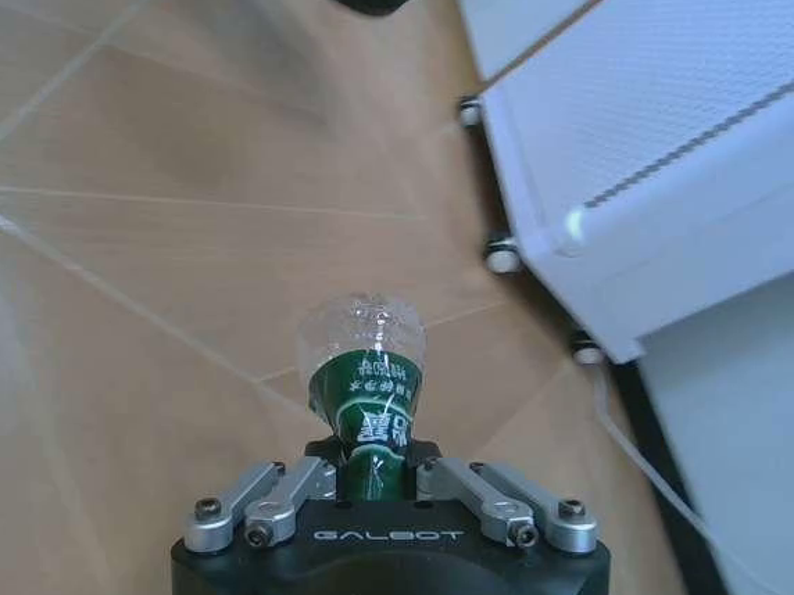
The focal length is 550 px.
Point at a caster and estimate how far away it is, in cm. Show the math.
Location: (586, 348)
Edge pixels: (571, 336), (598, 364)
Size in pixels = √((598 - 571)² + (364 - 336)²) = 39 px
True size ≈ 6.7 cm
Depth = focal length · true size / size in pixels = 550 · 6.7 / 39 = 94.5 cm
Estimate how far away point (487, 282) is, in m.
0.817
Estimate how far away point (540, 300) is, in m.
0.988
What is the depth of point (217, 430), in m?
0.326
